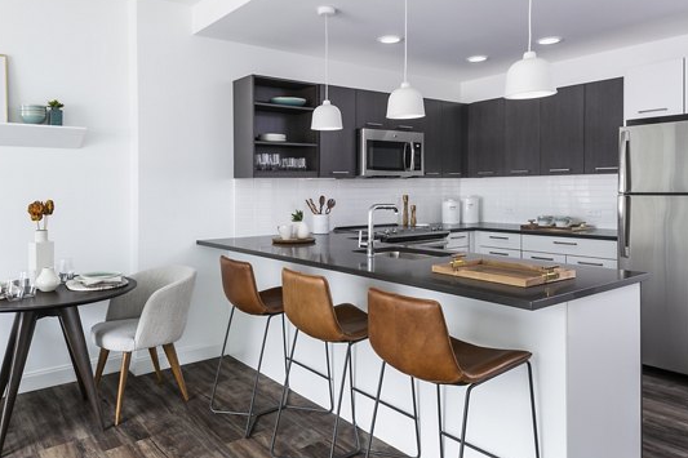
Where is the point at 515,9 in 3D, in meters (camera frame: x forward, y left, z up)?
(3.65, -1.15, 1.48)

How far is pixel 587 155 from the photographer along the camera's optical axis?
190 inches

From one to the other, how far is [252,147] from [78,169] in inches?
48.2

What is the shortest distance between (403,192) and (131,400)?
3334mm

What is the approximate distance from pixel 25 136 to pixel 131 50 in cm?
97

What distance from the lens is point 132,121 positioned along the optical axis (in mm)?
3851

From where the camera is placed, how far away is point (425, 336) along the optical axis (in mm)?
1987

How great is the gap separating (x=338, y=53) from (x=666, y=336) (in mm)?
3375

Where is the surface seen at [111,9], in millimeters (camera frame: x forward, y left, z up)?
(3764, 1650, 1559)

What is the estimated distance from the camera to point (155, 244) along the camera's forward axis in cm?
393

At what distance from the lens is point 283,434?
297 centimetres

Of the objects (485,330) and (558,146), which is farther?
(558,146)

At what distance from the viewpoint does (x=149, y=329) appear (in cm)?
311

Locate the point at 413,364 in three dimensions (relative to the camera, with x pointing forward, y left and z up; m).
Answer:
(2.06, -0.26, -0.51)

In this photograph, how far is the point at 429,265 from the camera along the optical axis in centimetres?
276

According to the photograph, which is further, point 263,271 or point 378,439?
point 263,271

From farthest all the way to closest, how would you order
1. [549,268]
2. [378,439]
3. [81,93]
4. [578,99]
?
1. [578,99]
2. [81,93]
3. [378,439]
4. [549,268]

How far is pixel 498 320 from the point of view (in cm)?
235

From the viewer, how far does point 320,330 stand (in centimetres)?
251

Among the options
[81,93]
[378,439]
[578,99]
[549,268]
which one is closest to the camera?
[549,268]

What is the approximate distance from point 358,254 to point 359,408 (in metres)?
0.86

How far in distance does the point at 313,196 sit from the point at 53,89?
2230mm

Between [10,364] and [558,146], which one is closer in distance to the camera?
[10,364]
